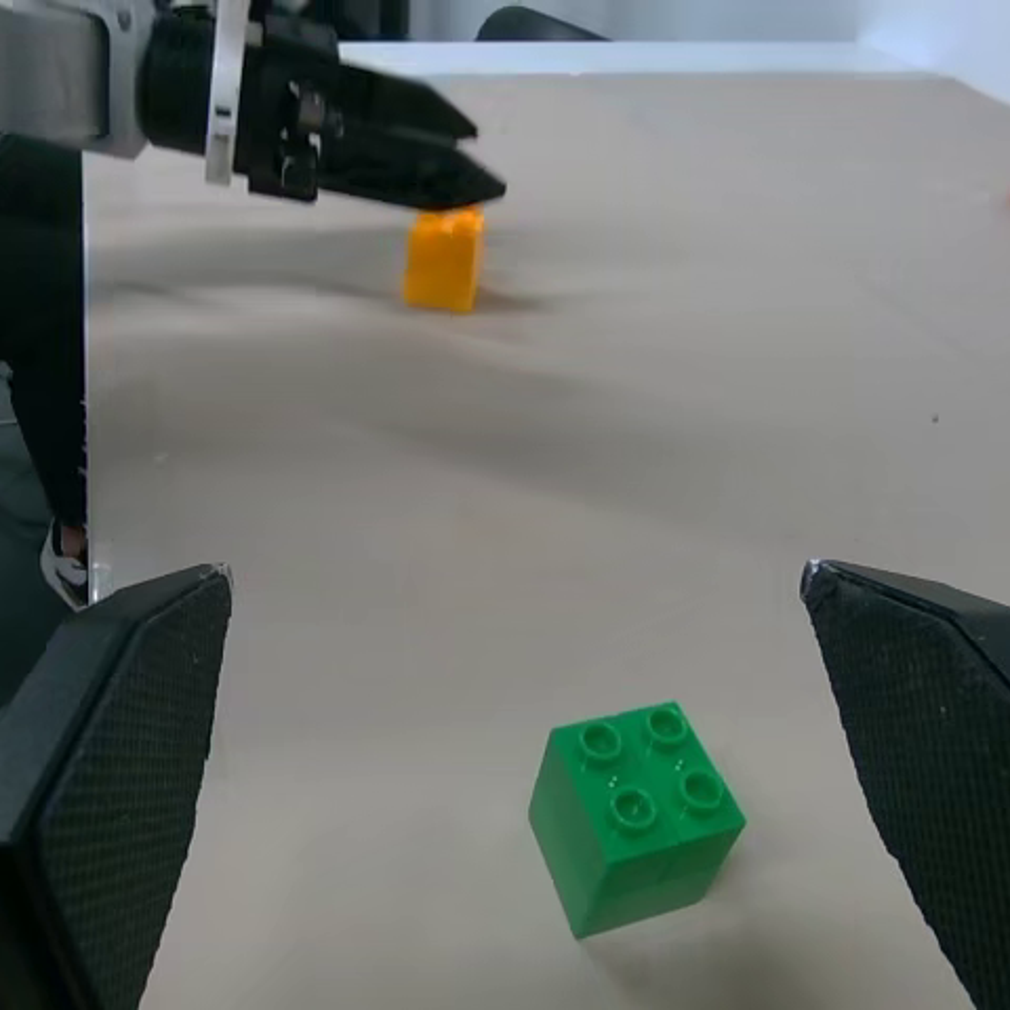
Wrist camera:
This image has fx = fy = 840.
A string stretched from the green cube at <638, 815> to the yellow-orange cube at <440, 255> would measure 261 mm.
The real-world width of the yellow-orange cube at <440, 255> is close to 32 mm.
